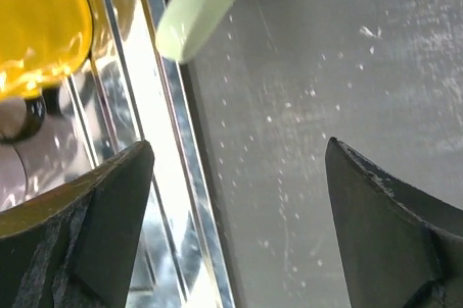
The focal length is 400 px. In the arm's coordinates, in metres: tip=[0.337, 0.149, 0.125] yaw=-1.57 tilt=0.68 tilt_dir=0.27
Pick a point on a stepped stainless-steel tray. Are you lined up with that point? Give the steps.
Stepped stainless-steel tray: at (125, 97)
Spot straight below the gripper: (278, 89)
Offset right in the picture ≈ -0.105 m
Offset up in the picture ≈ -0.010 m
Picture right, in the arm's axes = (cos(yaw), sin(yaw)) = (cos(-1.57), sin(-1.57)) = (0.001, -1.000)
Picture up, in the arm's axes = (-sin(yaw), cos(yaw)) = (1.000, 0.001)
Move = offset right · picture right + offset up · picture up = -0.105 · (0.001, -1.000) + (-0.010) · (1.000, 0.001) = (-0.010, 0.105) m
New position = tip + move = (0.337, 0.149) + (-0.010, 0.105) = (0.327, 0.254) m
Length of the move = √((-0.010)² + 0.105²) = 0.105 m
Lined up (within 0.02 m)? 0.105 ≥ 0.02, so no
